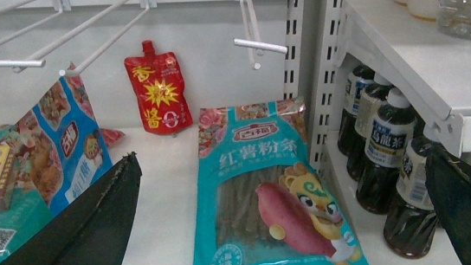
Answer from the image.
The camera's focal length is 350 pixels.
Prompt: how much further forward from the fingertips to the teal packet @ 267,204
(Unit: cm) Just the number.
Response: 23.2

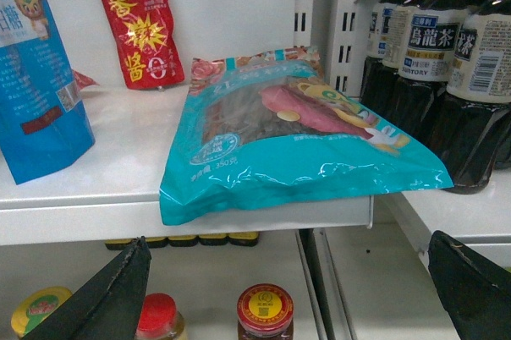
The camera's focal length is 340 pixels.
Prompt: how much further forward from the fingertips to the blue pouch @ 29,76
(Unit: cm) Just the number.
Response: 20.7

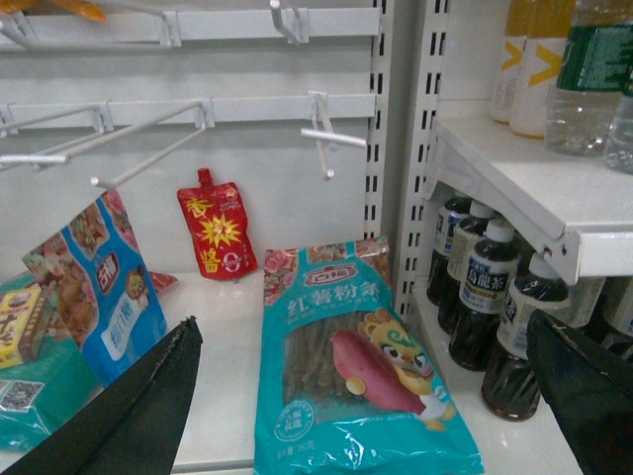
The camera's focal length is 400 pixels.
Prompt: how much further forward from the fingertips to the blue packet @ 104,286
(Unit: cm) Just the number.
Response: 21.2

